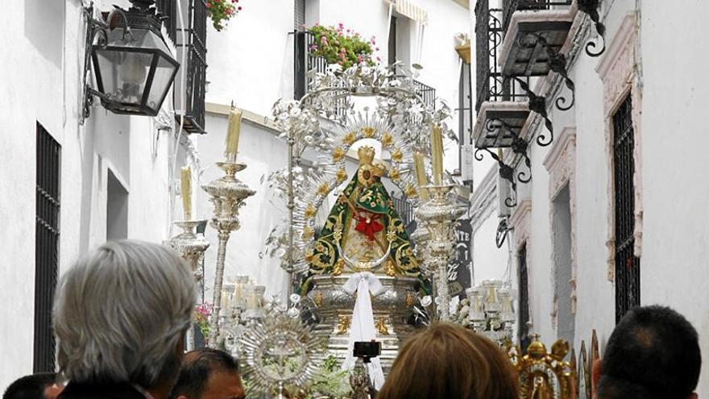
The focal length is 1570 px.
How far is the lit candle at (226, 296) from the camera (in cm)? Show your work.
Edges: (228, 282), (225, 309)
Physical span ≈ 20.8 cm
Span in pixels = √((228 − 225)² + (309 − 282)²) = 27 px
Distance = focal length × physical span ÷ span in pixels = 1570 × 20.8 ÷ 27 = 1209.5 cm
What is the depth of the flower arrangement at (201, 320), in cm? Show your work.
Edges: (205, 304), (204, 337)
Physical span ≈ 33.3 cm
Span in pixels = √((205 − 204)² + (337 − 304)²) = 33 px
Distance = focal length × physical span ÷ span in pixels = 1570 × 33.3 ÷ 33 = 1584.3 cm
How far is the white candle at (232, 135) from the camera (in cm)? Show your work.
Edges: (236, 107), (229, 161)
Physical span ≈ 36.2 cm
Span in pixels = √((236 − 229)² + (161 − 107)²) = 54 px
Distance = focal length × physical span ÷ span in pixels = 1570 × 36.2 ÷ 54 = 1052.5 cm
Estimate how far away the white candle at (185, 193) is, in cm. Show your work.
Edges: (186, 166), (186, 220)
Physical span ≈ 36.1 cm
Span in pixels = 220 − 166 = 54 px
Distance = focal length × physical span ÷ span in pixels = 1570 × 36.1 ÷ 54 = 1049.6 cm
